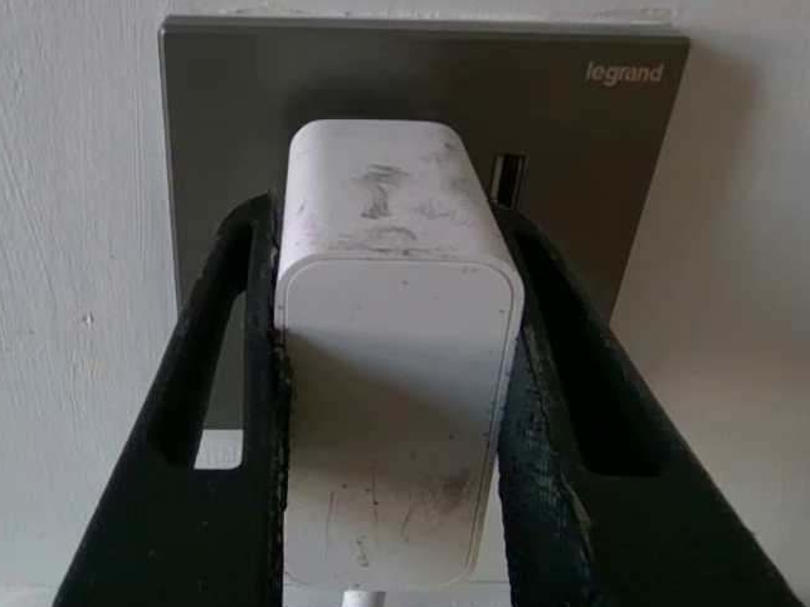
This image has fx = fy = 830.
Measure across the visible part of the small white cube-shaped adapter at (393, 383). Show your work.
True size: about 7.0 cm
Opposite edges: (380, 589), (410, 121)
Size in the image = sqrt((410 - 380)^2 + (589 - 121)^2) = 469 px
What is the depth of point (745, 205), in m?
0.165
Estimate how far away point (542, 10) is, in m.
0.143
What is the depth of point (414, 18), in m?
0.142
